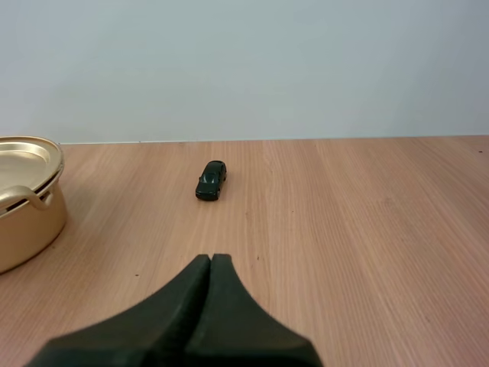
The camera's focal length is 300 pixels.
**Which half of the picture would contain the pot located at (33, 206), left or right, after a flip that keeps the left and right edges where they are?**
left

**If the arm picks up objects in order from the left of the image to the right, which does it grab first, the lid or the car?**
the lid

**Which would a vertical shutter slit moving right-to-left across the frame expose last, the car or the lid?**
the lid

